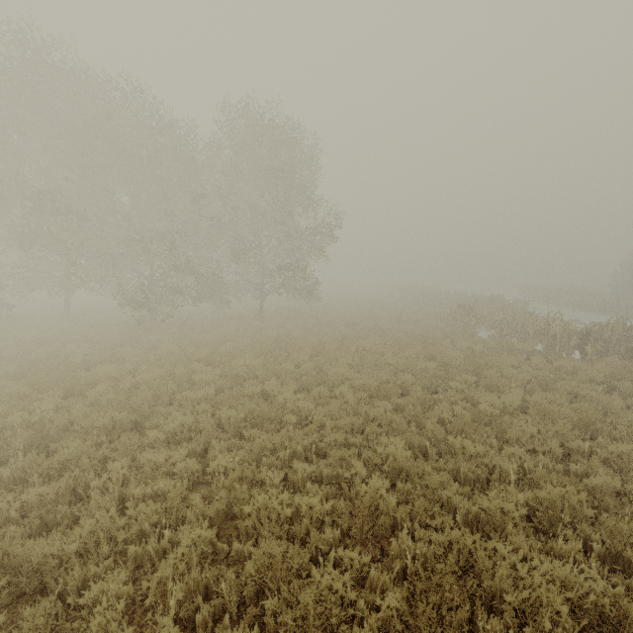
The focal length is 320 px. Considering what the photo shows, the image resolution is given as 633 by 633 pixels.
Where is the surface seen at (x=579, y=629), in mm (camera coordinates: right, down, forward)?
(2718, 3240, 3275)

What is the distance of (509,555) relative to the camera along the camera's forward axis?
12.9ft

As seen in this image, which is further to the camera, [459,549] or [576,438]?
[576,438]

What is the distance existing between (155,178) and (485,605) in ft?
67.0

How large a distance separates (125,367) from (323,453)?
9.27m

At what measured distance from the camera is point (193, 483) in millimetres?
5824

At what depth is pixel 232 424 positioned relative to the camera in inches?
289

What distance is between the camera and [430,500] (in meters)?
5.14

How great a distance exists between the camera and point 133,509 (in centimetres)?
457

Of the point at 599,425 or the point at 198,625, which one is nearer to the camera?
the point at 198,625

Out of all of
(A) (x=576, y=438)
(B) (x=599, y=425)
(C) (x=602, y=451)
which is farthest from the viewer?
(B) (x=599, y=425)

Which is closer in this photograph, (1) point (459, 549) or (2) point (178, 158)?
(1) point (459, 549)

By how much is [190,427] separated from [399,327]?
570 inches

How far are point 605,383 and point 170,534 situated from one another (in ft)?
41.5

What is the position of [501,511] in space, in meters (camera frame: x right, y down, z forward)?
(2.81, 2.96, 4.80)

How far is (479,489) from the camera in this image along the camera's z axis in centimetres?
557

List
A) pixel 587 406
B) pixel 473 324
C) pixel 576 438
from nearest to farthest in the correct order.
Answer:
1. pixel 576 438
2. pixel 587 406
3. pixel 473 324

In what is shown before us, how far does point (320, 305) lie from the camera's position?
2972 cm

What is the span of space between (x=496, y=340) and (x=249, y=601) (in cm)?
1508

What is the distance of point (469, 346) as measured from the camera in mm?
14906

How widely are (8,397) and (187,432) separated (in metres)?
5.75

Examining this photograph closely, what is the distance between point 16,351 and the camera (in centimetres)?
1317

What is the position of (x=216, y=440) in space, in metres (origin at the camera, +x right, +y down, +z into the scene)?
(-2.17, 2.68, 6.83)
